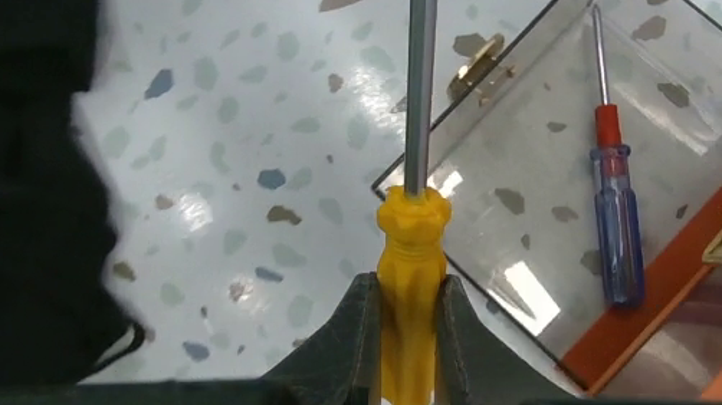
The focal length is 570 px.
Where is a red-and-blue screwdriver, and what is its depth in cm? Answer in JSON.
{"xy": [614, 224], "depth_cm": 28.4}
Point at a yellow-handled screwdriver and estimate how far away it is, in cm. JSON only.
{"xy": [409, 231], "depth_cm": 13.0}
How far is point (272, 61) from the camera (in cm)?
32.7
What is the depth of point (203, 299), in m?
0.315
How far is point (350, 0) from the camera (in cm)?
32.7
